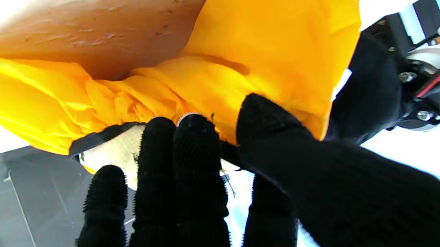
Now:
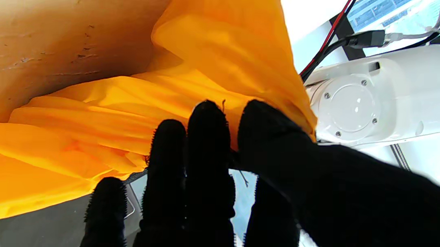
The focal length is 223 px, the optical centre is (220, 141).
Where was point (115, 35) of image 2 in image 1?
[196, 11]
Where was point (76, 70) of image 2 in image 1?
[151, 48]
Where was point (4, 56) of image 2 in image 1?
[92, 30]
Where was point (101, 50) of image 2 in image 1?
[178, 27]
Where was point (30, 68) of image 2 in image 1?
[112, 44]
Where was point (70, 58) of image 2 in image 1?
[148, 35]
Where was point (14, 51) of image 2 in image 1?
[102, 25]
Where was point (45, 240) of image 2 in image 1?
hidden
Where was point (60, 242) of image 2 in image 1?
hidden
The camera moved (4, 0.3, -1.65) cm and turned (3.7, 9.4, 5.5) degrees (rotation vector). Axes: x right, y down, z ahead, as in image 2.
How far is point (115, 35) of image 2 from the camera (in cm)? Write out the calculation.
In image 1: (196, 11)
Lens distortion: small
With the camera's turn undone = (196, 11) rotated by (-3.7, -9.4, -5.5) degrees = (148, 30)
Parallax in x = 148 - 115 = 33 px
Pixels from centre = 148 - 220 = -72 px
Depth = (focal length × move right - pixels from centre × move ahead) / parallax = (223 × 4 - (-72) × (-1.65)) / 33 = (892 - 118.8) / 33 = 773.2 / 33 = 23.4 cm
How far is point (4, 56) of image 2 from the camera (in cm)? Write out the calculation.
In image 1: (92, 30)
Lens distortion: too large to triangulate
Depth ≈ 18.8 cm
